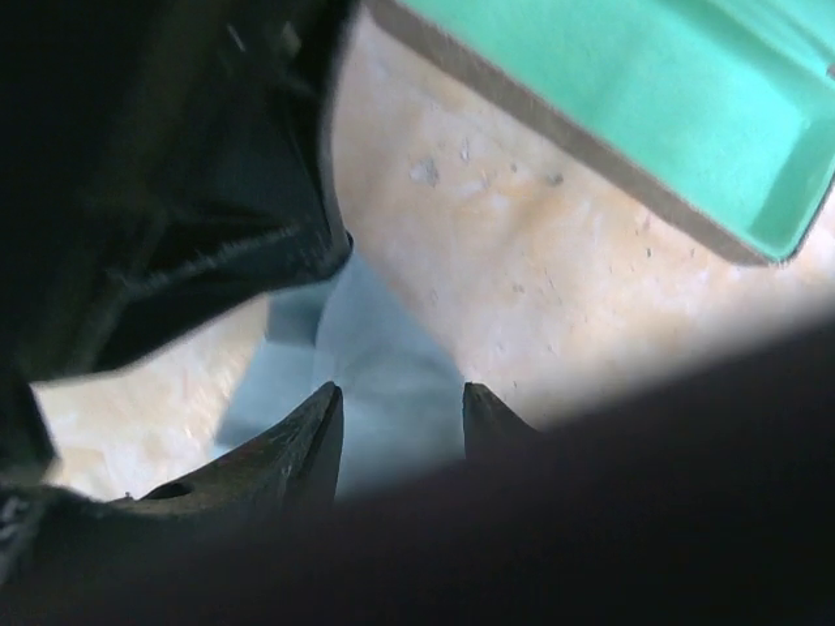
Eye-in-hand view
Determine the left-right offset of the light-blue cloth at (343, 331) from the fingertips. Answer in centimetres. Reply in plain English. About 1.9 centimeters to the left.
